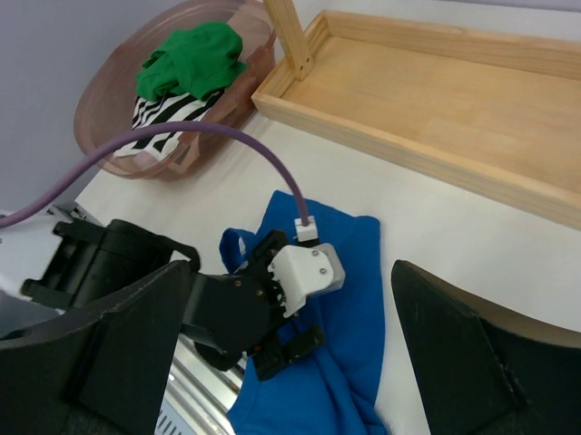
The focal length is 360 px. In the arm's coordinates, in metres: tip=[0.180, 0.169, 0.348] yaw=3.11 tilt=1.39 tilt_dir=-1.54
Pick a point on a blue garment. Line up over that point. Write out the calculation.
Blue garment: pixel (321, 396)
Spot straight below the gripper: (385, 365)
Gap right in the picture: about -0.071 m
Gap up in the picture: about -0.034 m
Picture right, in the arm's axes = (cos(yaw), sin(yaw)) = (cos(3.11), sin(3.11)) = (-1.000, 0.032)
Picture up, in the arm's axes = (-sin(yaw), cos(yaw)) = (-0.032, -1.000)
Move = gap right * picture right + gap up * picture up = -0.071 * (-1.000, 0.032) + (-0.034) * (-0.032, -1.000) = (0.072, 0.032) m
Target = tip + move = (0.180, 0.169) + (0.072, 0.032) = (0.252, 0.201) m
Length of the move = sqrt(0.072^2 + 0.032^2) = 0.079 m
Already lined up (within 0.02 m)? 0.079 >= 0.02, so no
